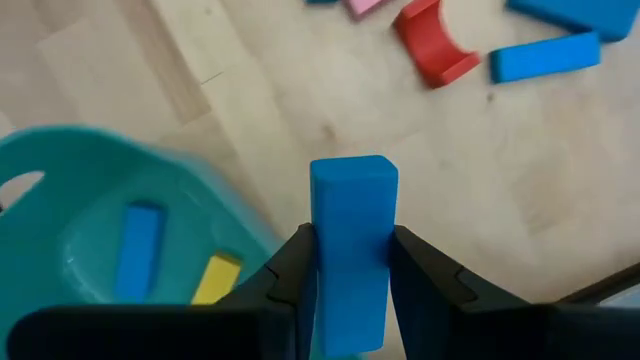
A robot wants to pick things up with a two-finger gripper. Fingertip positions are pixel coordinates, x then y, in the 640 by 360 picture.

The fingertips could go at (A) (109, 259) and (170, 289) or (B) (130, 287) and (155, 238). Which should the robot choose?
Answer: A

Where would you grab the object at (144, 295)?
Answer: [[113, 246], [174, 253]]

